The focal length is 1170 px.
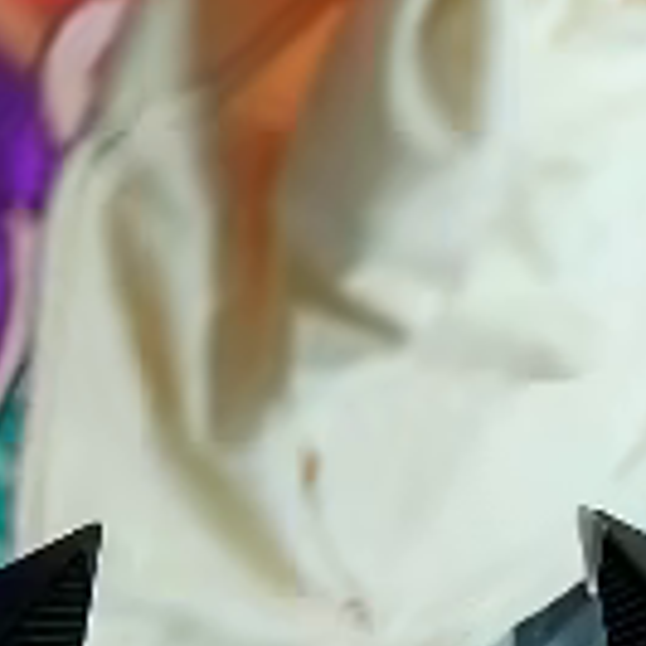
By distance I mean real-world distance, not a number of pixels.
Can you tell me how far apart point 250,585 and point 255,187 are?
12.6cm

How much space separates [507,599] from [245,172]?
0.31 m

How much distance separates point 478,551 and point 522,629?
0.399 ft

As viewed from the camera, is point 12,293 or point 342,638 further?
point 342,638

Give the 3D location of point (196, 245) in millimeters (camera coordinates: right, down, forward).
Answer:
(-32, -20, 297)

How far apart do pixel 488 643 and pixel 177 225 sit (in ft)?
1.10

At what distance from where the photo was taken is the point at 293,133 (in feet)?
1.03

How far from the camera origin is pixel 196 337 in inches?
12.18

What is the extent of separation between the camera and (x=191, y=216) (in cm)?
29.3

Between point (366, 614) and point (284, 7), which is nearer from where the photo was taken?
point (284, 7)

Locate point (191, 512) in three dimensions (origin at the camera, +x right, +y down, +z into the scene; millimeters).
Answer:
(-37, 54, 330)

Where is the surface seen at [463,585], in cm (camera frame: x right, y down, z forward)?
(6.0, 11.1, 48.8)

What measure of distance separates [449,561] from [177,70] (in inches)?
10.37

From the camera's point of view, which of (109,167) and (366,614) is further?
(366,614)

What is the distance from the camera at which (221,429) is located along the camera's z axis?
324mm

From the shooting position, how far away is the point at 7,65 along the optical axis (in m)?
0.24

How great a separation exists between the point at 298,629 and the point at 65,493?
125 mm

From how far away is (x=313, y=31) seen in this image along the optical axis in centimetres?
30.1

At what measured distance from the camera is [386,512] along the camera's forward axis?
0.41 m

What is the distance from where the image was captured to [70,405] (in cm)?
28.8

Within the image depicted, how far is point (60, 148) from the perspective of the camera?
0.26m
